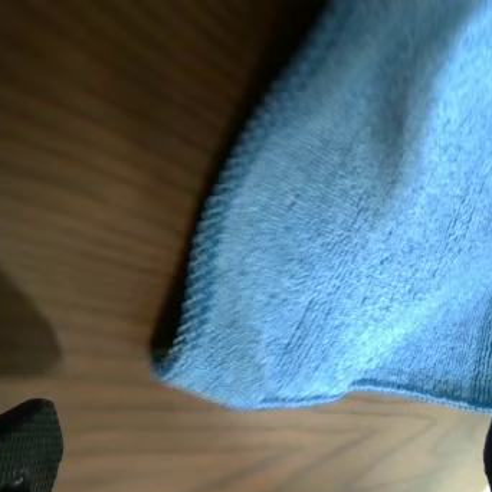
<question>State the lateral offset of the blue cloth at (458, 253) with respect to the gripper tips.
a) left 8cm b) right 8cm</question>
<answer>b) right 8cm</answer>
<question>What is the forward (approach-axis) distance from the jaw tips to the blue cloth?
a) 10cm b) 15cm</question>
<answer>a) 10cm</answer>
